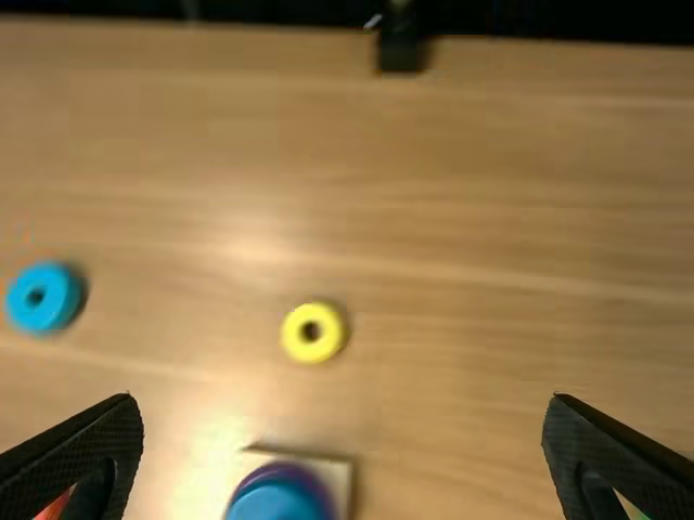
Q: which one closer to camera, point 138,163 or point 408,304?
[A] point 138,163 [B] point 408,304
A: B
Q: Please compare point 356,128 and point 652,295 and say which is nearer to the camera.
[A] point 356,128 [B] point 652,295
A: B
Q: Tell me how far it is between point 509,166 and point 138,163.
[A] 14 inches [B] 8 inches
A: A
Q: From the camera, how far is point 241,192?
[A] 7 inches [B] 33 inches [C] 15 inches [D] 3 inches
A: C
